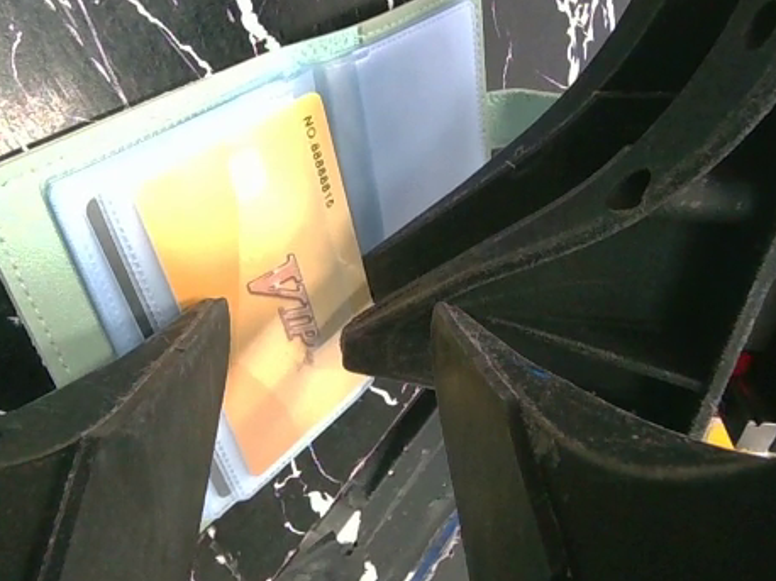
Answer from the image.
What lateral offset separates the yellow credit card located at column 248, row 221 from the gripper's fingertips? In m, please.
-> left by 0.019 m
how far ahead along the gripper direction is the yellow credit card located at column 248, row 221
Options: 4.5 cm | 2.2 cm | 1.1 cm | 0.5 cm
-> 2.2 cm
